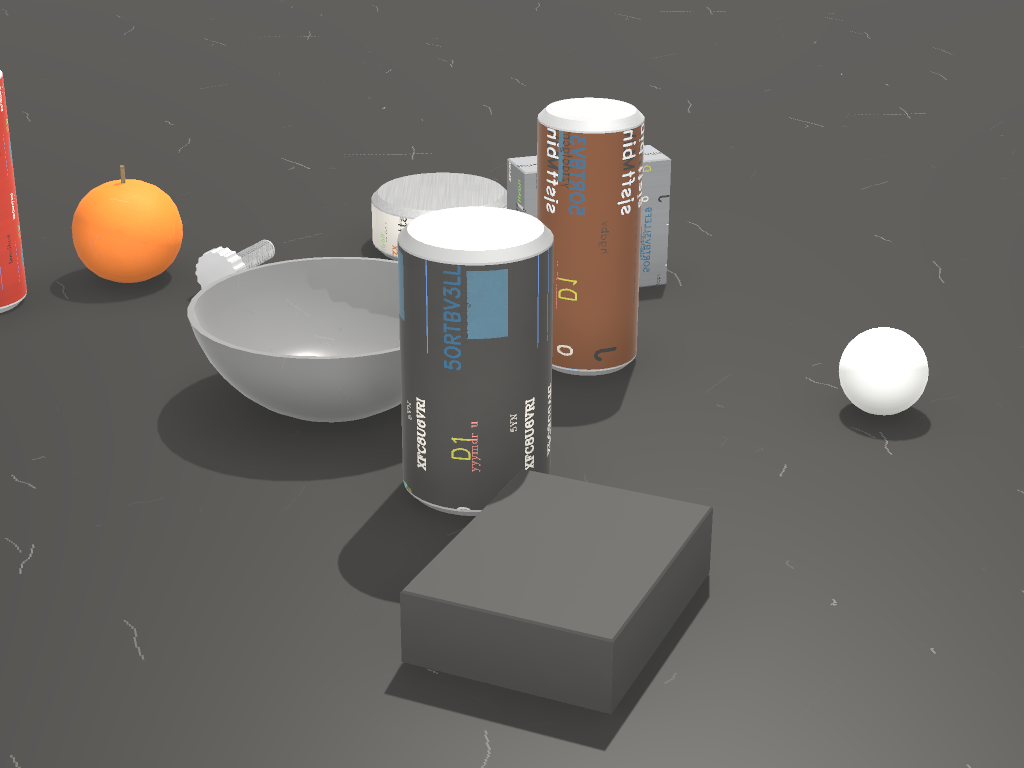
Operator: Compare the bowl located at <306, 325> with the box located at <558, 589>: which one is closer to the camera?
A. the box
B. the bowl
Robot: A.
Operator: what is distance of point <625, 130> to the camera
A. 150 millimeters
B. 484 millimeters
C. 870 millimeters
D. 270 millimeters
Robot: C.
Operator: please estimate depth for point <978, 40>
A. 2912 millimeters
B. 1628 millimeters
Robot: B.
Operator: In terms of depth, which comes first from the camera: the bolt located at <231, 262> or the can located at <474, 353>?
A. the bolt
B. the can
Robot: B.
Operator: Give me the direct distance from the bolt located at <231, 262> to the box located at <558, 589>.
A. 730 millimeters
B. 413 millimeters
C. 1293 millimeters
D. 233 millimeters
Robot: B.
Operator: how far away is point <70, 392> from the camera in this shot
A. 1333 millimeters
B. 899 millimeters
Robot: B.
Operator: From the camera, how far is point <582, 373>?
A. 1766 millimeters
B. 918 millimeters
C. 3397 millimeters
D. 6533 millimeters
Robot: B.
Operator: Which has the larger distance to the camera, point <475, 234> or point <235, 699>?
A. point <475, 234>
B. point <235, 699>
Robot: A.
